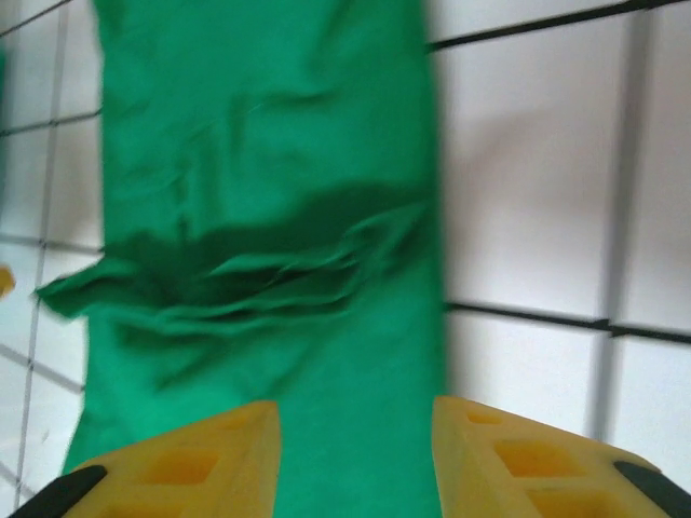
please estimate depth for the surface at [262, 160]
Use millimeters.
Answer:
Close to 206mm.
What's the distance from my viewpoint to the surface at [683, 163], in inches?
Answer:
Somewhere near 4.8in.
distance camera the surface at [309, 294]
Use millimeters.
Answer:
I'd estimate 177mm.
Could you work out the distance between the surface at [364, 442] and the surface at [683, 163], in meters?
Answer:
Best guess: 0.143m.
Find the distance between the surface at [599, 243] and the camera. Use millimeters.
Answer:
Roughly 133mm.
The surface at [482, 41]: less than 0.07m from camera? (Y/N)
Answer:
N
